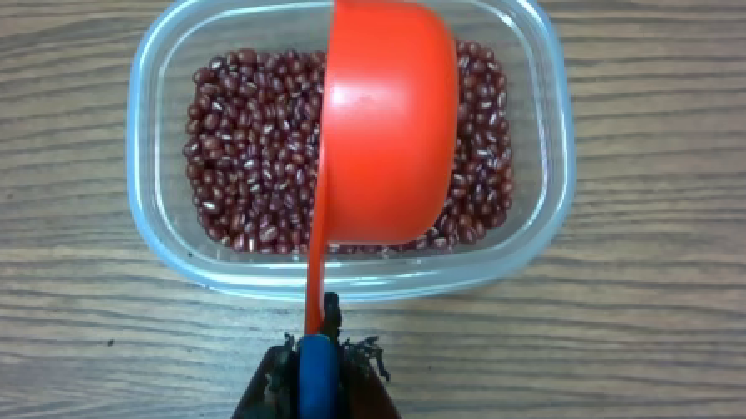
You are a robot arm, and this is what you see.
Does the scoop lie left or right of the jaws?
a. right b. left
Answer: a
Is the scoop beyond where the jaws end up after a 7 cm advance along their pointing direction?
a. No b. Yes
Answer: a
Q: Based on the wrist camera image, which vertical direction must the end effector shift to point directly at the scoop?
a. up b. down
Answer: a
